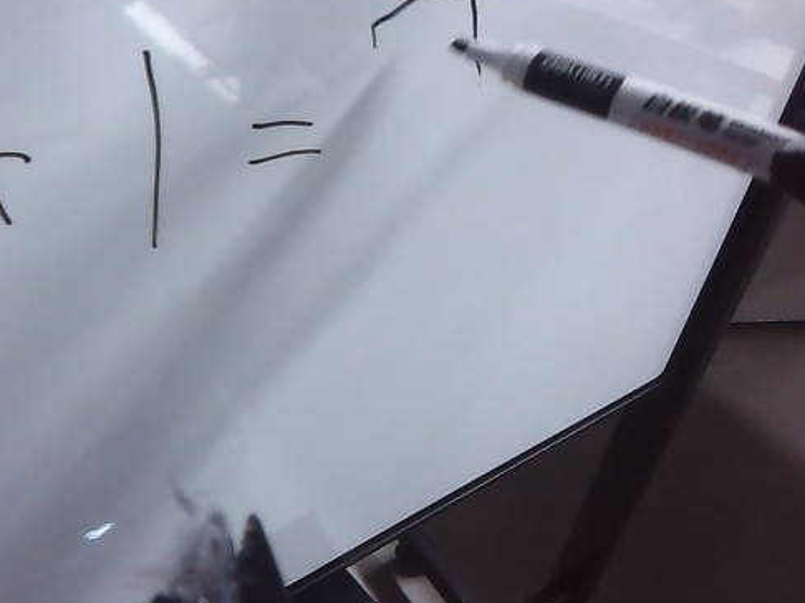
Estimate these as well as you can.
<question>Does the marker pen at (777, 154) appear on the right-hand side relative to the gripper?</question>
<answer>yes</answer>
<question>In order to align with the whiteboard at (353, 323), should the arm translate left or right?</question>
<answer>right</answer>
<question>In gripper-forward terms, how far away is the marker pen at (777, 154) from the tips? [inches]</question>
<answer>5.0 in</answer>
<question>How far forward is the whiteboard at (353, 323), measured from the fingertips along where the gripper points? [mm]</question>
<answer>221 mm</answer>
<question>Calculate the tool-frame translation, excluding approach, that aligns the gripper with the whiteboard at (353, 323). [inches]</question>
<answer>right by 1.2 in, down by 4.8 in</answer>
